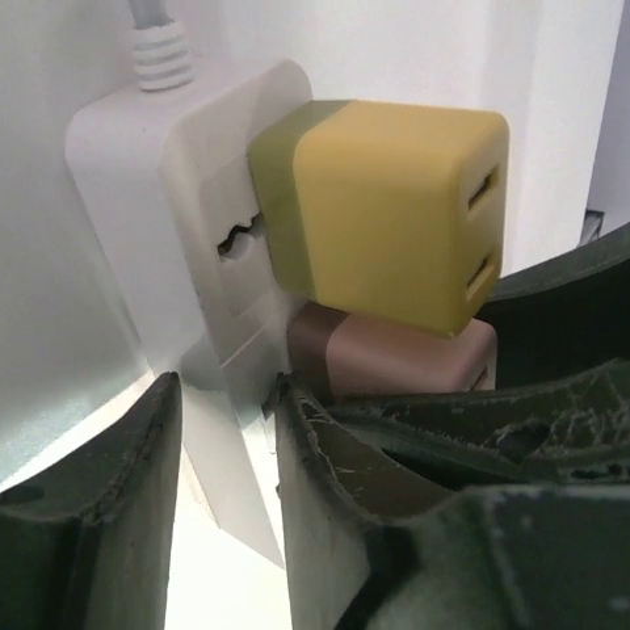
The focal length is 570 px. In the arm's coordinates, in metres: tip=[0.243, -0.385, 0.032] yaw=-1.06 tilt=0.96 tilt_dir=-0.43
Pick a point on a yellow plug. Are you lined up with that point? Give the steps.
Yellow plug: pixel (379, 173)
Spot straight below the gripper: (228, 384)
Gap right in the picture ≈ -0.004 m
Gap up in the picture ≈ 0.058 m
Picture right, in the arm's axes = (cos(yaw), sin(yaw)) = (cos(-1.06), sin(-1.06)) = (0.489, -0.872)
Picture up, in the arm's axes = (-sin(yaw), cos(yaw)) = (0.872, 0.489)
Move = gap right × picture right + gap up × picture up = -0.004 × (0.489, -0.872) + 0.058 × (0.872, 0.489) = (0.049, 0.032) m
Target = tip + move = (0.243, -0.385) + (0.049, 0.032) = (0.292, -0.353) m
Length of the move = √(0.049² + 0.032²) = 0.059 m
Lined up (within 0.02 m)? 0.059 ≥ 0.02, so no
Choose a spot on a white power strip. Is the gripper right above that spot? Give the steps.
White power strip: pixel (155, 145)
Spot straight below the gripper: (228, 384)
Gap right in the picture ≈ -0.028 m
Gap up in the picture ≈ 0.063 m
Picture right, in the arm's axes = (cos(yaw), sin(yaw)) = (cos(-1.06), sin(-1.06)) = (0.489, -0.872)
Picture up, in the arm's axes = (-sin(yaw), cos(yaw)) = (0.872, 0.489)
Move = gap right × picture right + gap up × picture up = -0.028 × (0.489, -0.872) + 0.063 × (0.872, 0.489) = (0.041, 0.055) m
Target = tip + move = (0.243, -0.385) + (0.041, 0.055) = (0.284, -0.330) m
Length of the move = √(0.041² + 0.055²) = 0.069 m
Lined up (within 0.02 m)? 0.069 ≥ 0.02, so no
